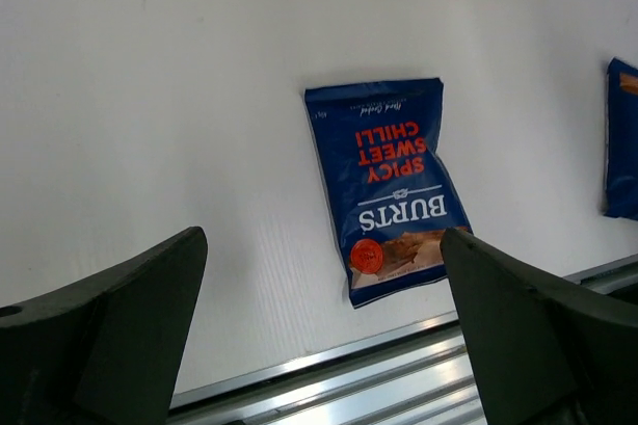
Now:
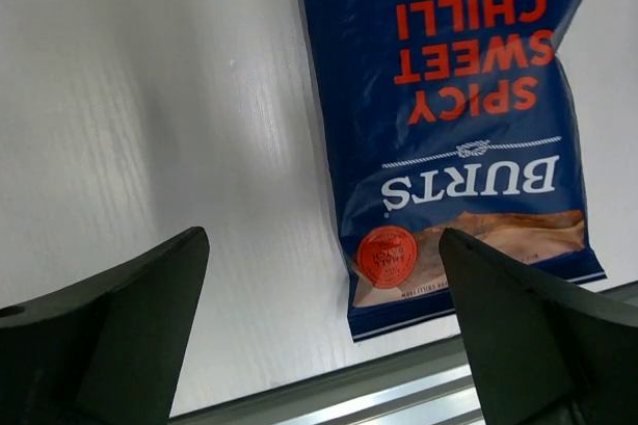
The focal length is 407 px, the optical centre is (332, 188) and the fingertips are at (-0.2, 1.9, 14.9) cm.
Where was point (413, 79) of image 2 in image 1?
[366, 162]
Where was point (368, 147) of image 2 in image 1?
[350, 196]
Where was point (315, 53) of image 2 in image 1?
[320, 155]
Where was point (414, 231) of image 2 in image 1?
[379, 242]
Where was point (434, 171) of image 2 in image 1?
[384, 207]
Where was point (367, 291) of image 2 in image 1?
[358, 277]
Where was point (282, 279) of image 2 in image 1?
[309, 277]
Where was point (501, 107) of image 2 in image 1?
[409, 171]
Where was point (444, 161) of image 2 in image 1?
[388, 201]
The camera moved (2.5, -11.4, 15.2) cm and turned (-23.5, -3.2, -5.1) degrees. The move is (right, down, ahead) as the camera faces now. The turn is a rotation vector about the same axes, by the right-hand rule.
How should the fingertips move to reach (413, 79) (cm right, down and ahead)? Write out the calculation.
In image 1: (366, 162)
Lens distortion: small
Corrected for the turn = (366, 162) rotated by (23.5, 3.2, 5.1) degrees = (405, -17)
Disparity in y = -17 - 79 = -96 px
Pixels from centre = -17 - 188 = -205 px
Depth = (focal length * move down - pixels from centre * move ahead) / disparity = (407 * (-11.4) - (-205) * 15.2) / (-96) = (-4639.8 - (-3116)) / (-96) = -1523.8 / (-96) = 15.9 cm
Right of the camera = (x - centre x) * depth / focal length = (413 - 332) * 15.9 / 407 = 3.2 cm
Down from the camera = (y - centre y) * depth / focal length = (79 - 188) * 15.9 / 407 = -4.3 cm
From the fingertips = (right, down, depth) - fingertips = (3.2, -4.3, 15.9) - (-0.2, 1.9, 14.9) = (3.4, -6.2, 1.0) cm
If I closed now, would that point be between the fingertips? no
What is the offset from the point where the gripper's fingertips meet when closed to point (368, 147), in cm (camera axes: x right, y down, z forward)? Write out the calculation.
In image 1: (350, 196)
Lens distortion: small
Corrected for the turn = (350, 196) rotated by (23.5, 3.2, 5.1) degrees = (383, 23)
Disparity in y = 23 - 147 = -124 px
Pixels from centre = 23 - 188 = -165 px
Depth = (focal length * move down - pixels from centre * move ahead) / disparity = (407 * (-11.4) - (-165) * 15.2) / (-124) = (-4639.8 - (-2508)) / (-124) = -2131.8 / (-124) = 17.2 cm
Right of the camera = (x - centre x) * depth / focal length = (368 - 332) * 17.2 / 407 = 1.5 cm
Down from the camera = (y - centre y) * depth / focal length = (147 - 188) * 17.2 / 407 = -1.7 cm
From the fingertips = (right, down, depth) - fingertips = (1.5, -1.7, 17.2) - (-0.2, 1.9, 14.9) = (1.7, -3.6, 2.3) cm
If I closed now, would that point be between the fingertips? no
